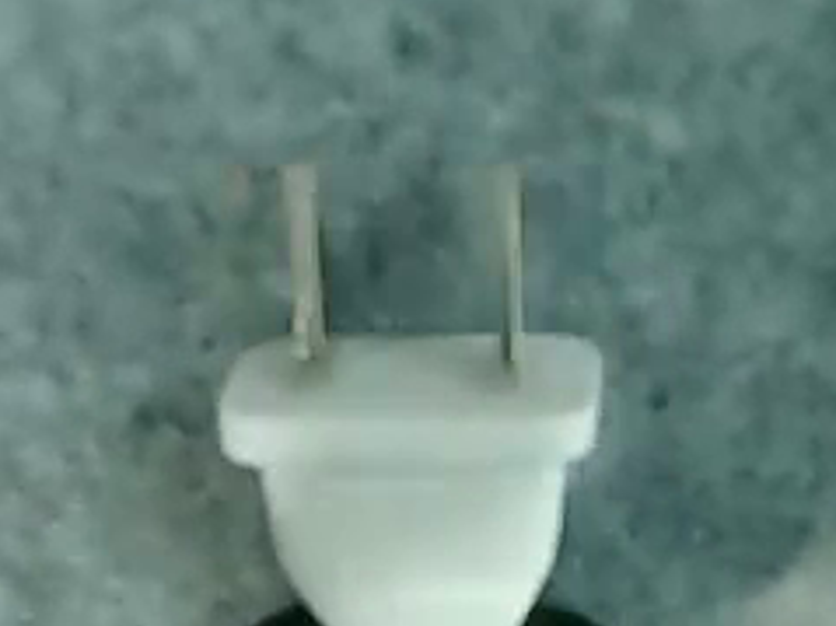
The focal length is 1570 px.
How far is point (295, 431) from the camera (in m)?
0.100
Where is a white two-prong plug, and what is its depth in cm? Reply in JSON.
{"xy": [411, 456], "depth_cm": 10.1}
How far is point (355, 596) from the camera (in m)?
0.102
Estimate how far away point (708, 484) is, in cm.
11.6
